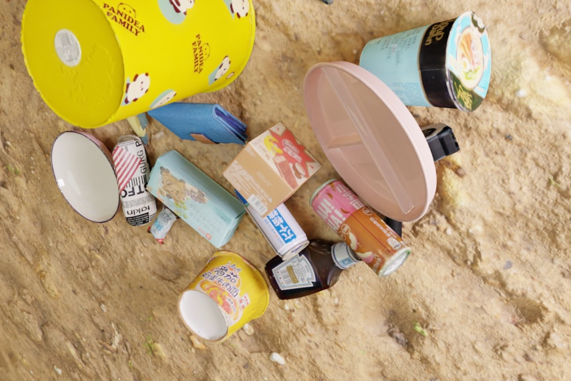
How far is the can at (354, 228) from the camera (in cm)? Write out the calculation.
Opposite edges: (317, 188), (399, 266)
Actual span ≈ 15.8 cm
Span in pixels = √((399 − 317)² + (266 − 188)²) = 113 px
Focal length ≈ 610 px
Depth = focal length × actual span ÷ span in pixels = 610 × 15.8 ÷ 113 = 85.3 cm
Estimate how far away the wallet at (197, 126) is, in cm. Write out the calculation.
Opposite edges: (154, 119), (244, 123)
Actual span ≈ 14.0 cm
Span in pixels = √((244 − 154)² + (123 − 119)²) = 90 px
Depth = focal length × actual span ÷ span in pixels = 610 × 14.0 ÷ 90 = 94.9 cm
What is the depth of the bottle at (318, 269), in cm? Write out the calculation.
Opposite edges: (271, 286), (351, 250)
Actual span ≈ 13.6 cm
Span in pixels = √((351 − 271)² + (286 − 250)²) = 88 px
Depth = focal length × actual span ÷ span in pixels = 610 × 13.6 ÷ 88 = 94.3 cm
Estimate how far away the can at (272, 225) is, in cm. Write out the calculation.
Opposite edges: (237, 190), (287, 260)
Actual span ≈ 13.1 cm
Span in pixels = √((287 − 237)² + (260 − 190)²) = 86 px
Depth = focal length × actual span ÷ span in pixels = 610 × 13.1 ÷ 86 = 92.9 cm
